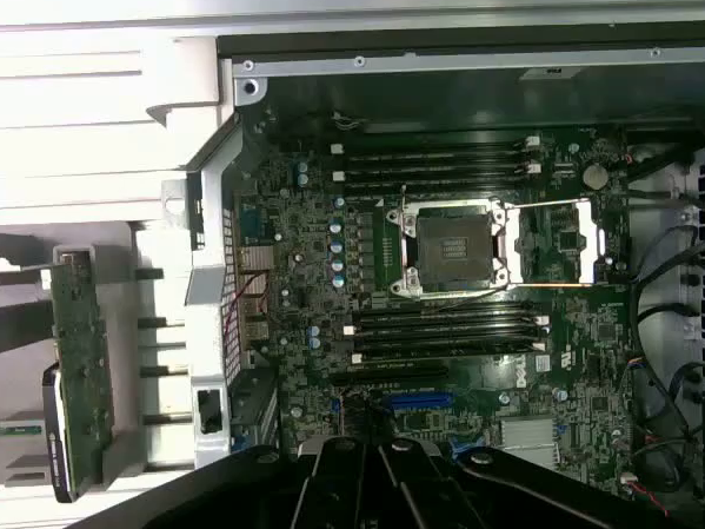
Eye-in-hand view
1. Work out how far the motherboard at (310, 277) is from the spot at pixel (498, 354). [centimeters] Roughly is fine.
16
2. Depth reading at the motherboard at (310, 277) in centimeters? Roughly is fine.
36
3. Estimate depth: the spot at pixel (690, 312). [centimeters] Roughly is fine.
38
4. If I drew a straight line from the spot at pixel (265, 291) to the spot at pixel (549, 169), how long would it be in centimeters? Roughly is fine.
24
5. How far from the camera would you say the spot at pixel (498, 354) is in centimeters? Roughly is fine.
36
